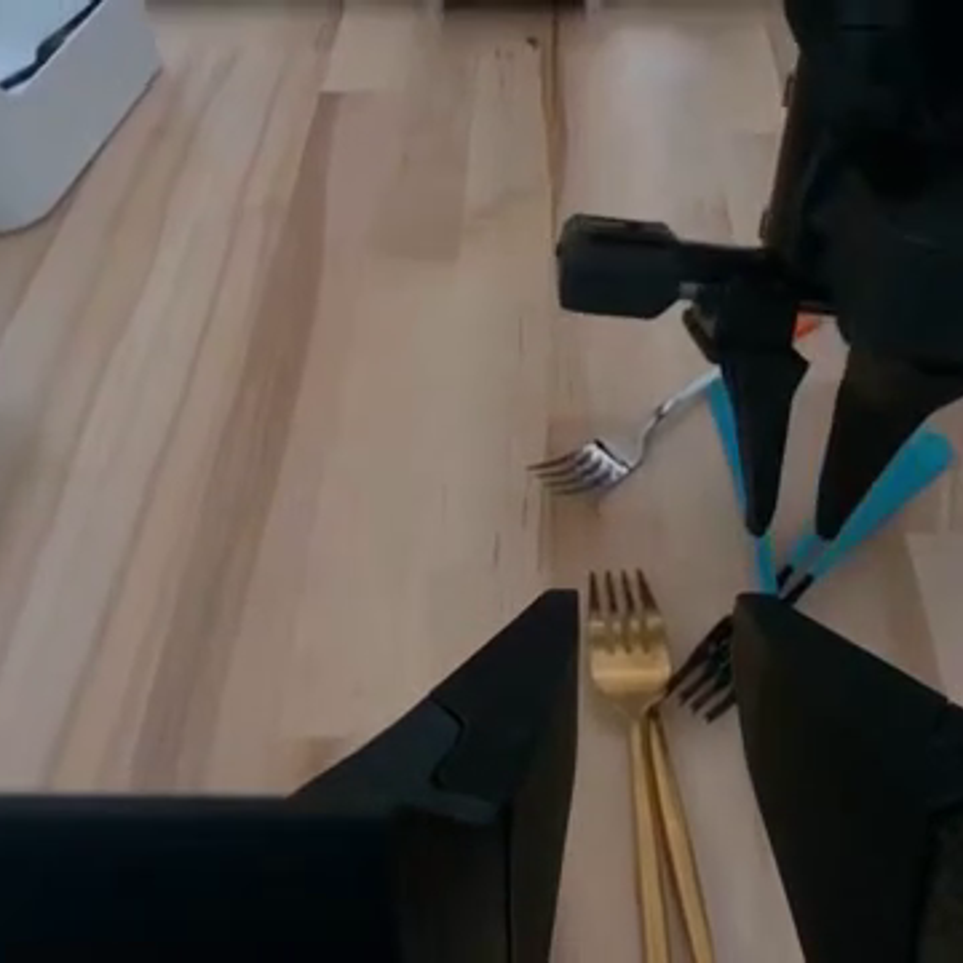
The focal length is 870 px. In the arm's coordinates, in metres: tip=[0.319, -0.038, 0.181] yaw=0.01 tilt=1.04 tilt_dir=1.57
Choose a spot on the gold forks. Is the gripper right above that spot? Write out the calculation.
Gold forks: at (624, 643)
Going straight down, the gripper lands at: (620, 957)
Error right in the image ≈ 0.003 m
Error up in the image ≈ 0.093 m
Image right, in the arm's axes = (cos(yaw), sin(yaw)) = (cos(0.01), sin(0.01)) = (1.000, 0.010)
Image up, in the arm's axes = (-sin(yaw), cos(yaw)) = (-0.010, 1.000)
Move = error right × image right + error up × image up = 0.003 × (1.000, 0.010) + 0.093 × (-0.010, 1.000) = (0.002, 0.093) m
New position = tip + move = (0.319, -0.038) + (0.002, 0.093) = (0.321, 0.055) m
Distance to move = √(0.002² + 0.093²) = 0.093 m
Lined up (within 0.02 m)? 0.093 ≥ 0.02, so no
